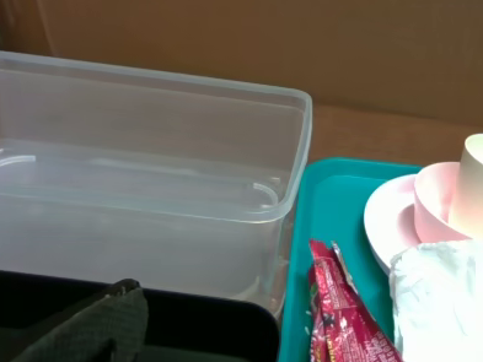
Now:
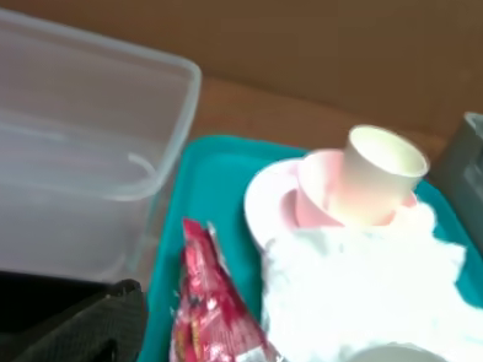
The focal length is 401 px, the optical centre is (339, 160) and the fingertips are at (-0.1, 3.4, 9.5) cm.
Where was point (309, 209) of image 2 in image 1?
[429, 223]
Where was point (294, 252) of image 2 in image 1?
[421, 268]
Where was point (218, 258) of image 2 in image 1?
[345, 277]
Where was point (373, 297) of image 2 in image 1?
out of view
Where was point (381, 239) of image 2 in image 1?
out of view
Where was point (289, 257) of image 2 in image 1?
[416, 274]
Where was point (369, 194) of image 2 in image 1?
out of view
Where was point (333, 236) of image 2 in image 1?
[461, 250]
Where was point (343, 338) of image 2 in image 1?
out of view
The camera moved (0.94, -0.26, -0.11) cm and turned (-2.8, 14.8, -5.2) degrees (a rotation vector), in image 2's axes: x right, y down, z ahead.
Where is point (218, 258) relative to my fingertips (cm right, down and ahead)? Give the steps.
Match in image 1: (345, 277)
Lens distortion: small, but there's too little parallax to triangulate reliably
Depth ≈ 27.3 cm
Right of the camera = (x − centre x) × depth / focal length = (218 − 339) × 27.3 / 401 = -8.2 cm
Down from the camera = (y − centre y) × depth / focal length = (258 − 160) × 27.3 / 401 = 6.7 cm
Offset = (right, down, depth) − fingertips = (-8.2, 6.7, 27.3) − (-0.1, 3.4, 9.5) = (-8.1, 3.3, 17.8) cm
Would closing now pinch that exact spot? no
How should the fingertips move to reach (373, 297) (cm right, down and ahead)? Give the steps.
Match in image 1: out of view, so can't triangulate
Depth ≈ 27.8 cm
Right of the camera = (x − centre x) × depth / focal length = (373 − 339) × 27.8 / 401 = 2.4 cm
Down from the camera = (y − centre y) × depth / focal length = (297 − 160) × 27.8 / 401 = 9.5 cm
Offset = (right, down, depth) − fingertips = (2.4, 9.5, 27.8) − (-0.1, 3.4, 9.5) = (2.5, 6.1, 18.3) cm
Would closing now pinch that exact spot? no
